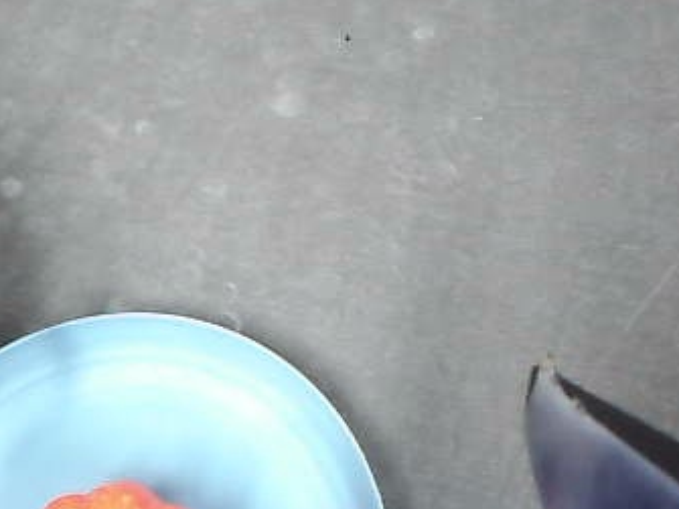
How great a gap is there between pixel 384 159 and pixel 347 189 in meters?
0.026

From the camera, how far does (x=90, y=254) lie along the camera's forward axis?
0.415 m

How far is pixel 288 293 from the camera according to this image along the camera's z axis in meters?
0.410

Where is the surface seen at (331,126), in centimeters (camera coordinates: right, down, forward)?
(-0.4, -6.4, 45.9)

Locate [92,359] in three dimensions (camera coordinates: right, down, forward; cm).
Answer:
(-10.2, 4.4, 37.3)

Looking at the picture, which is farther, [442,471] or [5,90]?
[5,90]

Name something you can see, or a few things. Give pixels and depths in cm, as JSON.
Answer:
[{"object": "plate", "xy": [185, 400], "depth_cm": 37.5}]

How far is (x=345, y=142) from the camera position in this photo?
45.4 centimetres

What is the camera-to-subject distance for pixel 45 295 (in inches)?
15.89

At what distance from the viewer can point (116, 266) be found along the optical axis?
0.413 metres

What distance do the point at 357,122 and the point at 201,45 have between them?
98mm

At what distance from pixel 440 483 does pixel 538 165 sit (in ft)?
0.539

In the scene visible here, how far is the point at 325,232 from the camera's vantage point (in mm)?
427

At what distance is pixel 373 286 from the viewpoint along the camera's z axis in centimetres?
41.4

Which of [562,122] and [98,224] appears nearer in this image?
[98,224]

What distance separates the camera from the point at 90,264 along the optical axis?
41.3cm

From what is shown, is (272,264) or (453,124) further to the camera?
(453,124)

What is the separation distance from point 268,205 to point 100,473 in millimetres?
146
